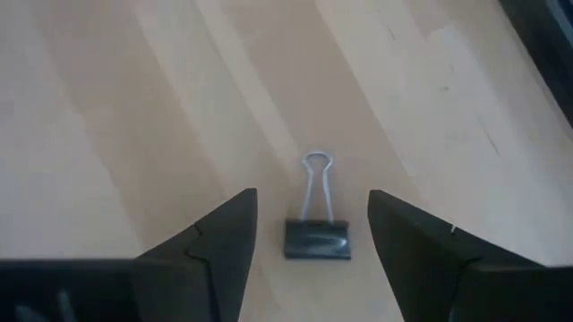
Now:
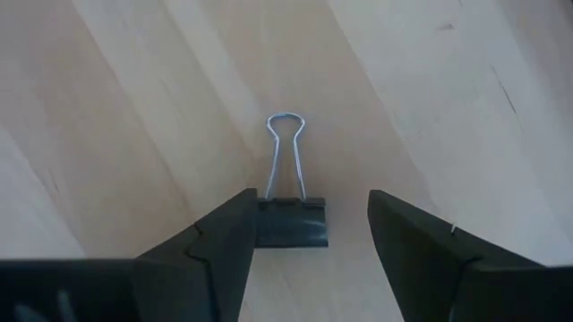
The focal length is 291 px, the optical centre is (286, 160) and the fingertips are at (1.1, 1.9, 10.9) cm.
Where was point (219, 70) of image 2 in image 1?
[267, 116]
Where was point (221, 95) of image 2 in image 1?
[267, 136]
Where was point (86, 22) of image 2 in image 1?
[166, 76]
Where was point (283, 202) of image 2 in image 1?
[313, 223]
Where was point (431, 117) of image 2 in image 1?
[432, 158]
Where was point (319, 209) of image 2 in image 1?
[342, 229]
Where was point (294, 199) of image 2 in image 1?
[323, 221]
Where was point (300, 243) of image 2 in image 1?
[325, 257]
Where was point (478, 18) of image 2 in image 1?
[468, 82]
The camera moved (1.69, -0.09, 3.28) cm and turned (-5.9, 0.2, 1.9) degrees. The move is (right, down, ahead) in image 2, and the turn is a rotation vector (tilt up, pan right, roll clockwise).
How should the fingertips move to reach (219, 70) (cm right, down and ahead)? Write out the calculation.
Same point in image 1: (267, 116)
Lens distortion: small
Corrected for the turn = (267, 116) rotated by (5.9, -0.2, -1.9) degrees = (264, 85)
Parallax in x = 264 − 219 = 45 px
Pixels from centre = 264 − 286 = -22 px
Depth = (focal length × move right − pixels from centre × move ahead) / parallax = (291 × 1.69 − (-22) × 3.28) / 45 = (491.79 − (-72.16)) / 45 = 563.95 / 45 = 12.5 cm
Right of the camera = (x − centre x) × depth / focal length = (219 − 286) × 12.5 / 291 = -2.9 cm
Down from the camera = (y − centre y) × depth / focal length = (70 − 160) × 12.5 / 291 = -3.9 cm
From the fingertips = (right, down, depth) − fingertips = (-2.9, -3.9, 12.5) − (1.1, 1.9, 10.9) = (-4.0, -5.8, 1.6) cm
Between the fingers? no
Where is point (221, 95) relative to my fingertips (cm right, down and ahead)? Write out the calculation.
Same point in image 1: (267, 136)
Lens distortion: small
Corrected for the turn = (267, 136) rotated by (5.9, -0.2, -1.9) degrees = (264, 106)
Parallax in x = 264 − 221 = 43 px
Pixels from centre = 264 − 286 = -22 px
Depth = (focal length × move right − pixels from centre × move ahead) / parallax = (291 × 1.69 − (-22) × 3.28) / 43 = (491.79 − (-72.16)) / 43 = 563.95 / 43 = 13.1 cm
Right of the camera = (x − centre x) × depth / focal length = (221 − 286) × 13.1 / 291 = -2.9 cm
Down from the camera = (y − centre y) × depth / focal length = (95 − 160) × 13.1 / 291 = -2.9 cm
From the fingertips = (right, down, depth) − fingertips = (-2.9, -2.9, 13.1) − (1.1, 1.9, 10.9) = (-4.0, -4.8, 2.2) cm
Between the fingers? no
